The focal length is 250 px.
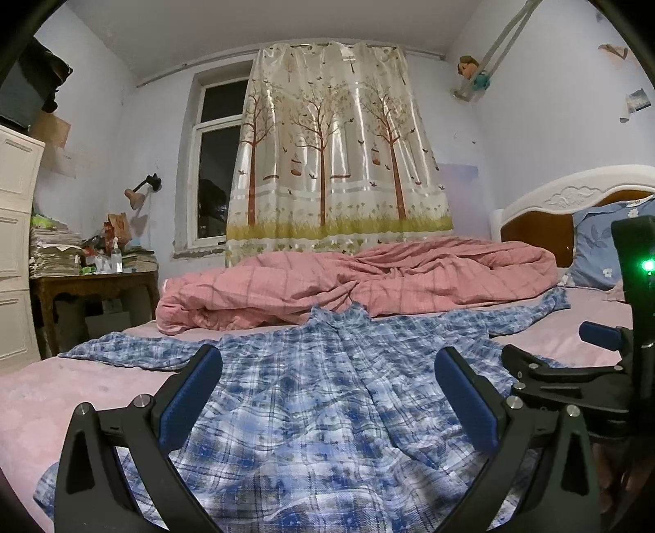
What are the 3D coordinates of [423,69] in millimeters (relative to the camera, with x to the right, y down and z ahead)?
(847, -1769, 1507)

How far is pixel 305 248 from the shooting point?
4.804 feet

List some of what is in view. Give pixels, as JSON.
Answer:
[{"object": "cluttered wooden table", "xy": [95, 282]}]

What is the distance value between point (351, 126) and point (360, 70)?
0.54 metres

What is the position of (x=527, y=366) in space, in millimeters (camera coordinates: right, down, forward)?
(126, 57, 111)

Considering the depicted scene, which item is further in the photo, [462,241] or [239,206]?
[239,206]

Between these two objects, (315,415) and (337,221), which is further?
(337,221)

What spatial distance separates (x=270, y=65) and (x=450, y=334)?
1932 millimetres

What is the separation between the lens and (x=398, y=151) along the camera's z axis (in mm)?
1435

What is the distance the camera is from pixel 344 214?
138.5 centimetres

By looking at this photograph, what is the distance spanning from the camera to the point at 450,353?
0.315 ft

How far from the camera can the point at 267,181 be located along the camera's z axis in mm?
1307

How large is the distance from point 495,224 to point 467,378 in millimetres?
1857

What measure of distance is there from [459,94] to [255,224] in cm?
195.5

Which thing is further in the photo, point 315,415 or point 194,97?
point 194,97

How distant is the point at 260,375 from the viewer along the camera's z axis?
379 millimetres

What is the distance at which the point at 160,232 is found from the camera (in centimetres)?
144.3

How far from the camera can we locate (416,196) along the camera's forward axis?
4.655 ft
